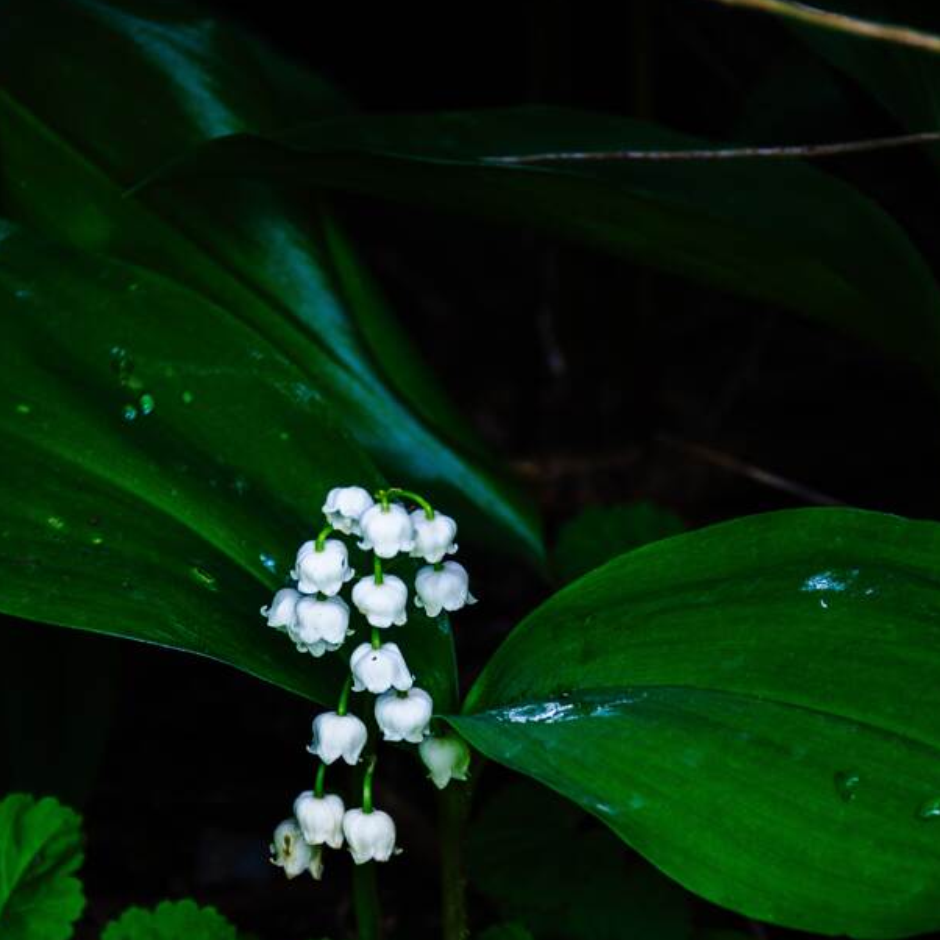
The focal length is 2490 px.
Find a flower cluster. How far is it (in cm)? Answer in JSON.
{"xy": [369, 661], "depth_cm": 40.0}
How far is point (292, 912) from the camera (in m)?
0.538
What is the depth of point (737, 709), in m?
0.393
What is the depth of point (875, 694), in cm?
39.0
